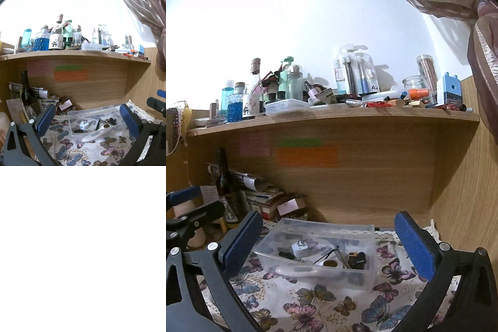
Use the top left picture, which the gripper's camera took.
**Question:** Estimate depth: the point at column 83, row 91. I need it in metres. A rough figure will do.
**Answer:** Roughly 0.50 m

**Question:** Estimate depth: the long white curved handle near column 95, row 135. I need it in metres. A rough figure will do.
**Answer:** Roughly 0.25 m

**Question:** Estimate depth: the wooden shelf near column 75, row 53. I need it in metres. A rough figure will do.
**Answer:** Roughly 0.23 m

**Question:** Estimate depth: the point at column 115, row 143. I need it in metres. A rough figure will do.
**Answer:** Roughly 0.23 m

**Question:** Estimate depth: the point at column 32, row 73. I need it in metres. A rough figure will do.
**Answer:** Roughly 0.40 m

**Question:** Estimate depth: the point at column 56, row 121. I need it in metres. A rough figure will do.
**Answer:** Roughly 0.36 m

